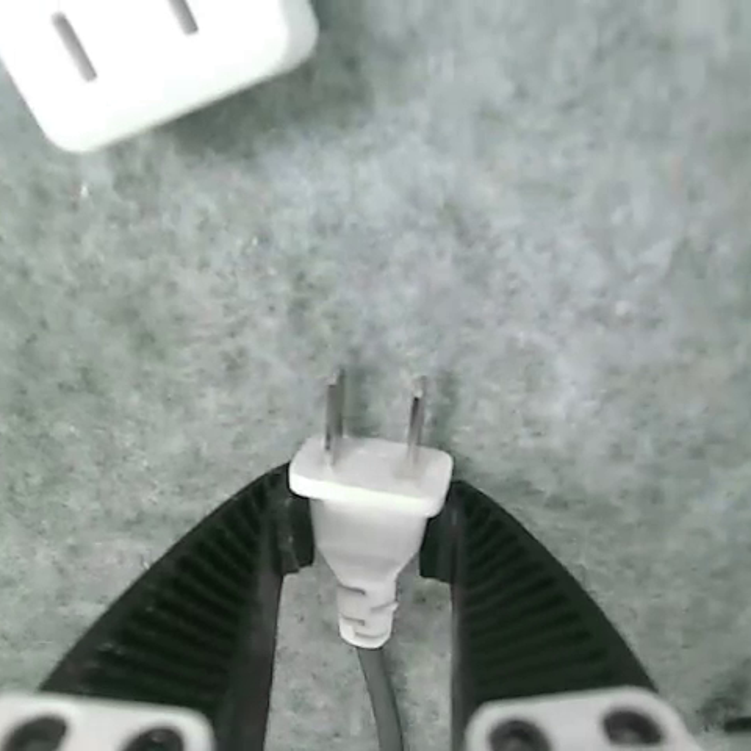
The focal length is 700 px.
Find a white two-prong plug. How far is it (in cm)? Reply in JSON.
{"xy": [362, 501], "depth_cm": 10.9}
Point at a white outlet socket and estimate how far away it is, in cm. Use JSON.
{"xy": [147, 53], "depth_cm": 7.4}
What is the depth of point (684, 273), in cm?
10.0
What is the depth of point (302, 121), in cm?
9.5
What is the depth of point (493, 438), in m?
0.12
